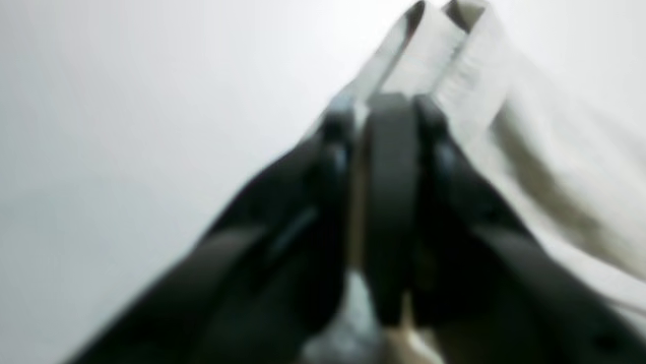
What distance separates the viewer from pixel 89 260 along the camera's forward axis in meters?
0.164

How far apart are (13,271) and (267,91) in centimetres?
8.8

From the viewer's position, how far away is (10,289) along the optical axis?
0.528 ft

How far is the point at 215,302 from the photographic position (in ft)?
0.223

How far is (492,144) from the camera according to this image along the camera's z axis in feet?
0.569

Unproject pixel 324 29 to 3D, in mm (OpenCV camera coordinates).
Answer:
(1, -51, 183)

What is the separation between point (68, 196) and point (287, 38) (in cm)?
8.2

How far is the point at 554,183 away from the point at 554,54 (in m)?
0.052

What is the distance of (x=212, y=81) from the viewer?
0.176 metres

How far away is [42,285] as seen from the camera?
0.531 ft

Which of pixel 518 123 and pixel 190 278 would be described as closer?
pixel 190 278

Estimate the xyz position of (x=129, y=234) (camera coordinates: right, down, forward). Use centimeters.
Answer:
(-5.6, 1.5, 16.6)

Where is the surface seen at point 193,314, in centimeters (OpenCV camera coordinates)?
(-1.5, 1.5, 6.6)

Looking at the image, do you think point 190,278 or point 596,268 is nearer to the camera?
point 190,278

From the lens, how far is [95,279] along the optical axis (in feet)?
0.537

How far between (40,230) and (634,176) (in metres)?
0.187

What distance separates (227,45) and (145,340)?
131 millimetres

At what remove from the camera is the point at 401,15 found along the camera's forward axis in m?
0.186

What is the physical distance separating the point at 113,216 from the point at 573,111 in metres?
0.151

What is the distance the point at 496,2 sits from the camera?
0.192 m
